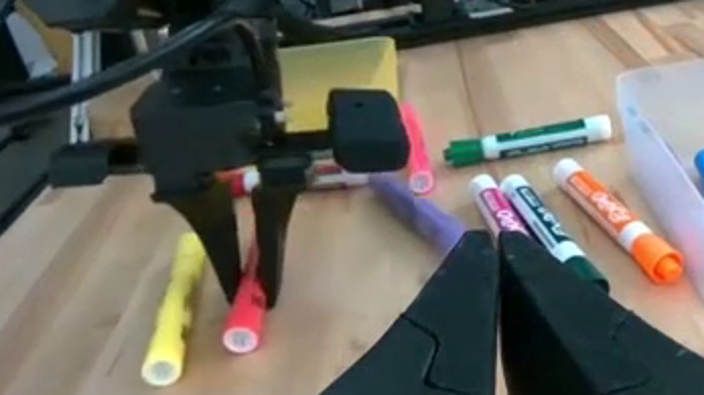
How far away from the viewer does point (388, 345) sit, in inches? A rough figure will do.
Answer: about 3 inches
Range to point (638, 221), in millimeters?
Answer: about 339 millimeters
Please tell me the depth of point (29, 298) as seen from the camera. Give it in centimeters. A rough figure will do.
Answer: about 45 centimeters
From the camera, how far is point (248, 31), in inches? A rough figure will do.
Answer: about 13 inches
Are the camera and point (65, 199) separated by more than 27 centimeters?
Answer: yes
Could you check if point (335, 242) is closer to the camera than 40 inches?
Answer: yes
